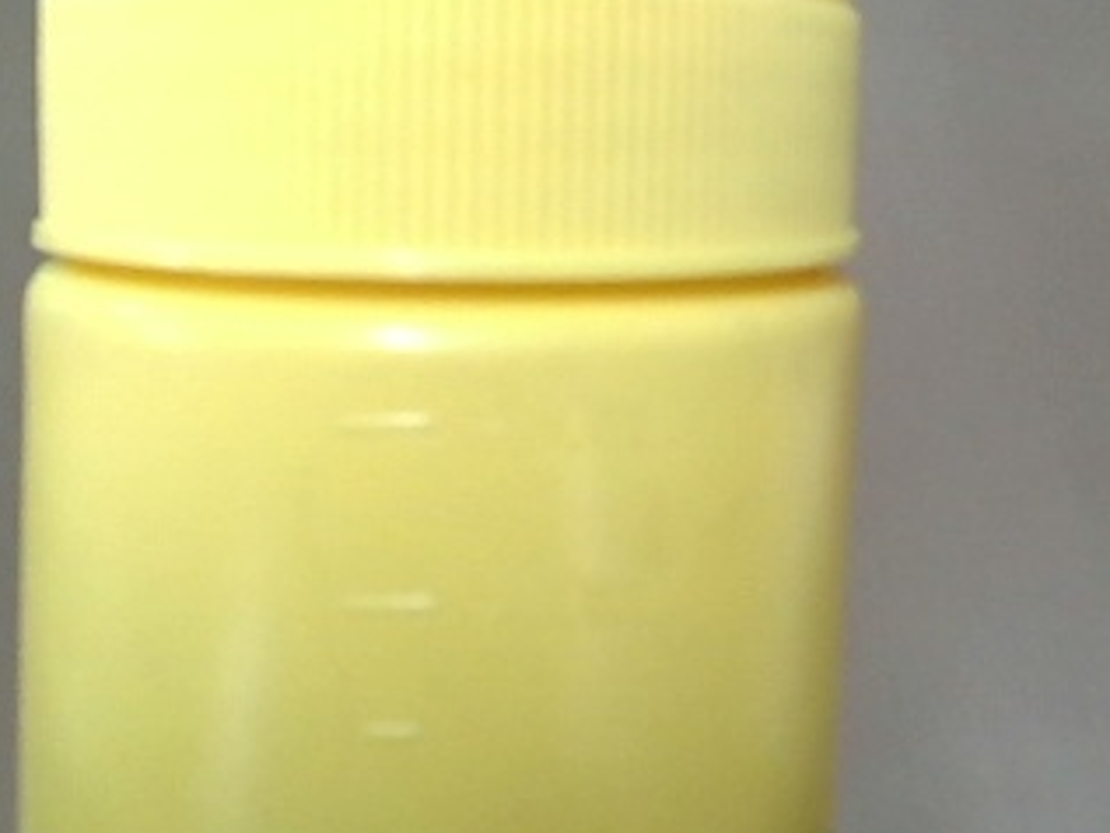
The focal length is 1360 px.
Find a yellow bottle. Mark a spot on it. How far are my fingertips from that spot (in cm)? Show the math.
Where the fingertips would meet: pixel (511, 764), depth ≈ 16.4 cm
Yellow bottle: pixel (439, 320), depth ≈ 8.0 cm
Forward = object depth − fingertip depth = 8.0 − 16.4 = -8.4 cm
Right of the fingertips ≈ 0.1 cm
Down from the fingertips ≈ -5.7 cm
Total distance = √(forward² + right² + down²) = √((-8.4)² + 0.1² + (-5.7)²) = 10.2 cm
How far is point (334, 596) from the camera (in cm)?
8.1
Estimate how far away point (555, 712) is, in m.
0.083
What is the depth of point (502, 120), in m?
0.080
